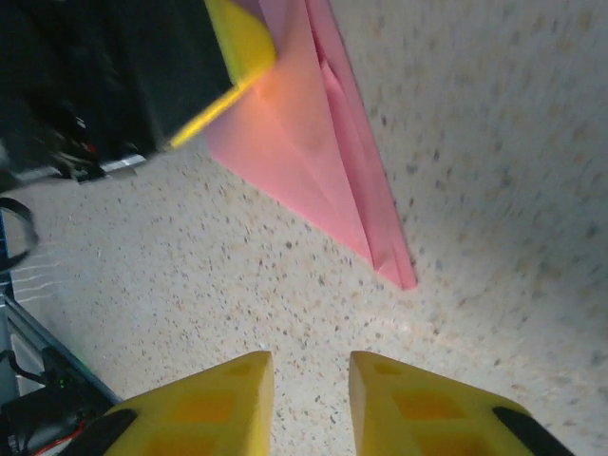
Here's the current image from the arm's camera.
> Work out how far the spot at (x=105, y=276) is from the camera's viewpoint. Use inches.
about 13 in
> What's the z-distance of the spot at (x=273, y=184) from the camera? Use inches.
about 7 in
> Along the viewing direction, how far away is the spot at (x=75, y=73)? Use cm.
about 12 cm
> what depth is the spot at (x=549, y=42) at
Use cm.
about 10 cm
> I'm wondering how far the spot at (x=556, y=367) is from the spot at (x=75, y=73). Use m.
about 0.18 m
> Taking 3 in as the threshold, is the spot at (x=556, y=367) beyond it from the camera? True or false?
true
